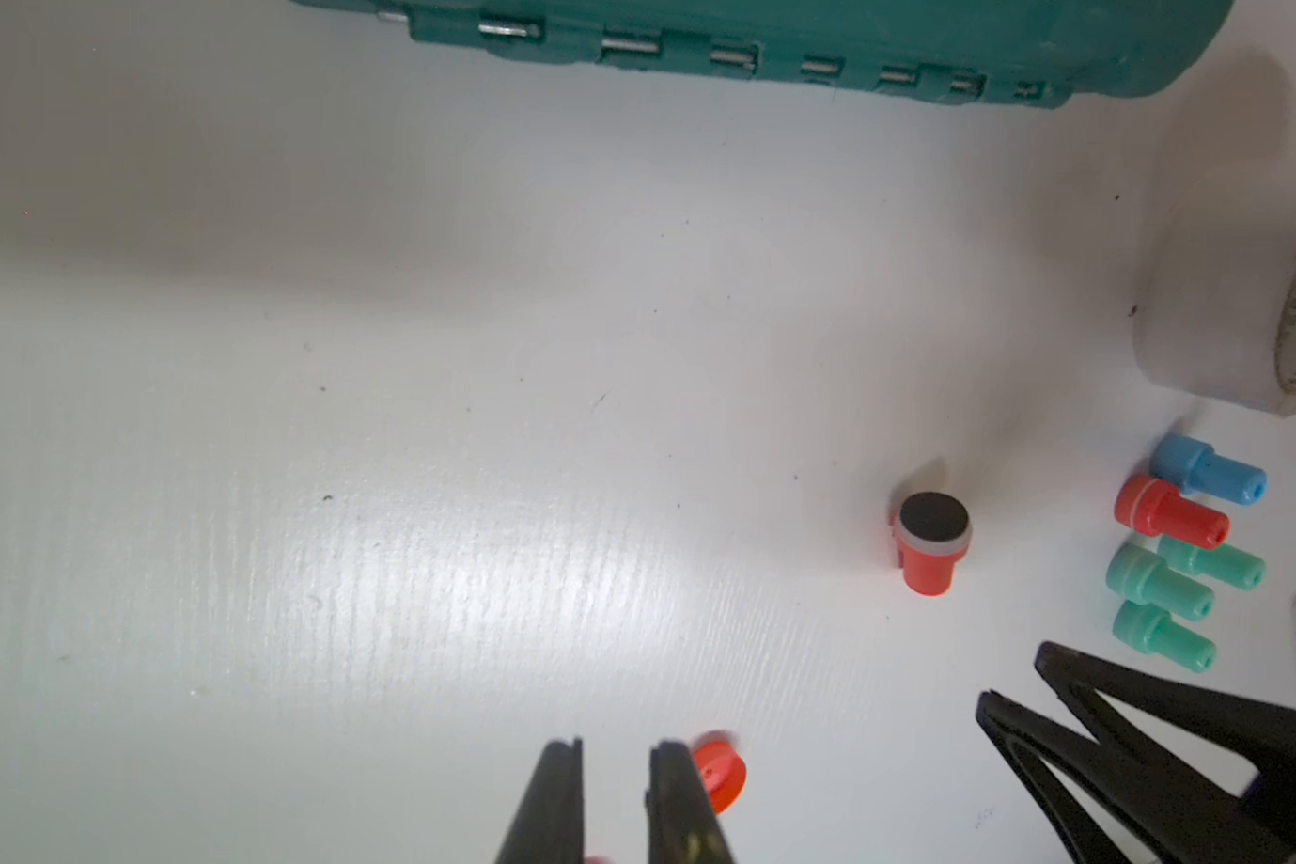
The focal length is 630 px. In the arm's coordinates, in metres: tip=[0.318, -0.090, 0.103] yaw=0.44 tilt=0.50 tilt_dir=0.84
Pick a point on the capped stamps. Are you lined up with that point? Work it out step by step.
Capped stamps: at (1162, 578)
Spot straight below the gripper: (468, 530)
Error right in the picture ~ 0.338 m
Error up in the picture ~ -0.085 m
Picture right, in the arm's axes = (cos(yaw), sin(yaw)) = (cos(0.44), sin(0.44)) = (0.905, 0.426)
Picture up, in the arm's axes = (-sin(yaw), cos(yaw)) = (-0.426, 0.905)
Move = error right * picture right + error up * picture up = 0.338 * (0.905, 0.426) + (-0.085) * (-0.426, 0.905) = (0.342, 0.067) m
Target = tip + move = (0.318, -0.090) + (0.342, 0.067) = (0.660, -0.023) m
Distance to move = sqrt(0.342**2 + 0.067**2) = 0.349 m
Lined up (within 0.02 m)? 0.349 >= 0.02, so no
